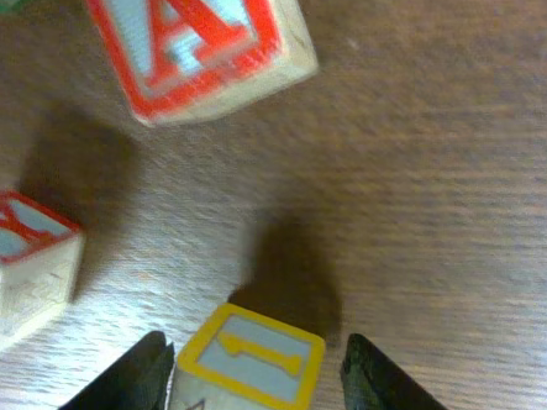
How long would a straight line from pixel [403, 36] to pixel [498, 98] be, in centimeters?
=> 2.3cm
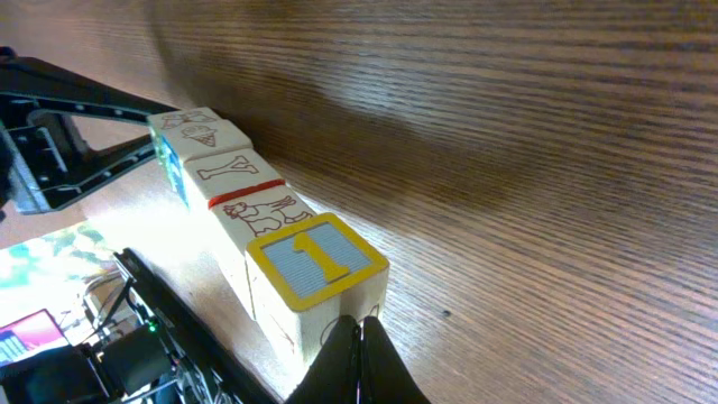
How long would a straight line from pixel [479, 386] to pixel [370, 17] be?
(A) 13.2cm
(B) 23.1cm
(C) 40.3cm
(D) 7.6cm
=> A
